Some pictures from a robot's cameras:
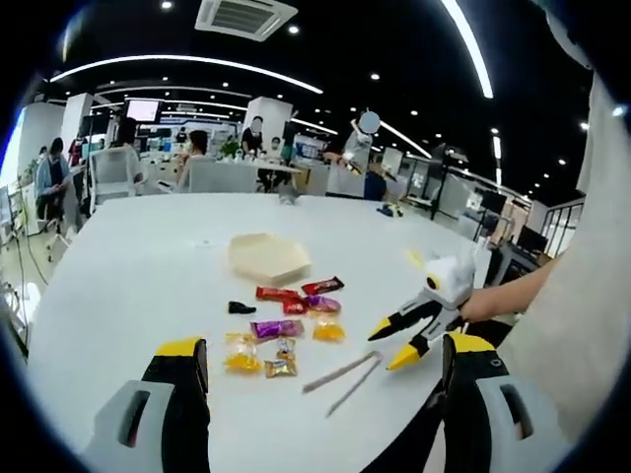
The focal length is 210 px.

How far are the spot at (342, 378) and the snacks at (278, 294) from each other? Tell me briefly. It comes to 201 mm.
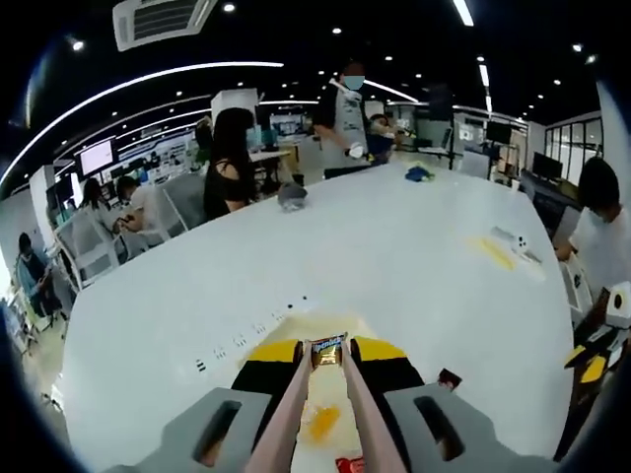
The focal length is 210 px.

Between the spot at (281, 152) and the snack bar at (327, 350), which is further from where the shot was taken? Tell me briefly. The spot at (281, 152) is the more distant one.
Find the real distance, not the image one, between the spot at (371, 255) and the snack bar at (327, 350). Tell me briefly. 402 mm or so.
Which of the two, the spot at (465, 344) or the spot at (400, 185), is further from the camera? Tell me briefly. The spot at (400, 185) sits farther back.
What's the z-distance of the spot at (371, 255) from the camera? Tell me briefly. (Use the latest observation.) Depth: 489 mm.
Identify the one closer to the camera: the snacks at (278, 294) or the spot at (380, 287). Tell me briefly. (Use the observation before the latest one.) The snacks at (278, 294).
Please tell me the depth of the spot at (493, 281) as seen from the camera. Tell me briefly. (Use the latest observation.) 355 mm.
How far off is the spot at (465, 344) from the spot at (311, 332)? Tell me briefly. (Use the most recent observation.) Close to 257 mm.
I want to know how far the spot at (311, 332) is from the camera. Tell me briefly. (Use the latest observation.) Roughly 302 mm from the viewpoint.
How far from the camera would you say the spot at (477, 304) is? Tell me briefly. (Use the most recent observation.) Estimated at 312 mm.
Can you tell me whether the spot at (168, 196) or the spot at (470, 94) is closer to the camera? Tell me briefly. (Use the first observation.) The spot at (168, 196) is the nearer one.
